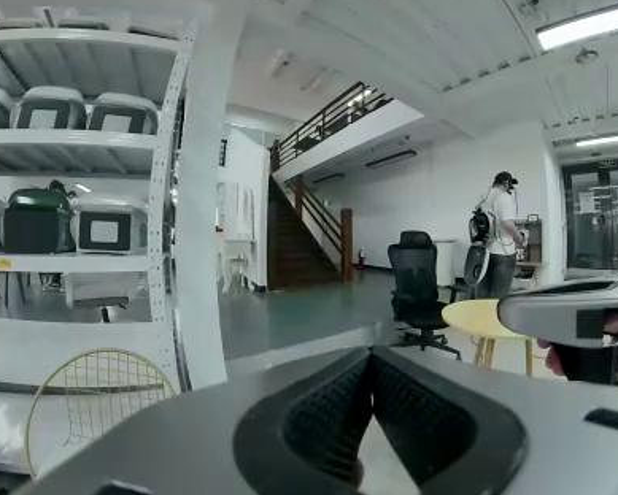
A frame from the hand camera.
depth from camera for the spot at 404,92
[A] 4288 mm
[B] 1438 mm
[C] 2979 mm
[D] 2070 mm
D
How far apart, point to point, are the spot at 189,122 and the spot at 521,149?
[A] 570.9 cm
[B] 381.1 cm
B
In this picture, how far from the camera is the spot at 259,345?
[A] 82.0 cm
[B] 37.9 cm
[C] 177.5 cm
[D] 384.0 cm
C
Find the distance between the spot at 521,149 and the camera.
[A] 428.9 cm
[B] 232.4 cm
B
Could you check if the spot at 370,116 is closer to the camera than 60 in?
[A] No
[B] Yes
A
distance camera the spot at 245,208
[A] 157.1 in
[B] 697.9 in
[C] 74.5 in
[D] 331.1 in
A
